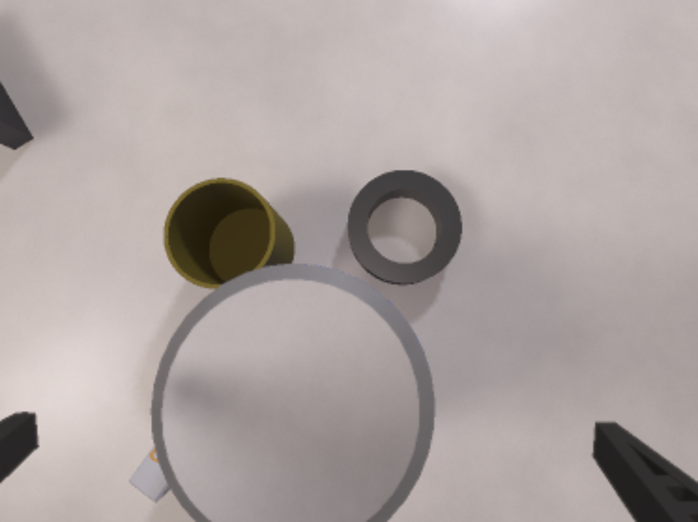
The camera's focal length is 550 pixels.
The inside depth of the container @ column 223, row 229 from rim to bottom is 5.3 centimeters.
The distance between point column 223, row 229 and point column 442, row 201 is 9.9 centimeters.
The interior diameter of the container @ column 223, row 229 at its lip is 3.7 centimeters.
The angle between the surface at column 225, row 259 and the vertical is 90°.
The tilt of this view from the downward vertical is 5°.
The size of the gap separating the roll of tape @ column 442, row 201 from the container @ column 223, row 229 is 2.5 centimeters.
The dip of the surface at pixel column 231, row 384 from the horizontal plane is 0°.
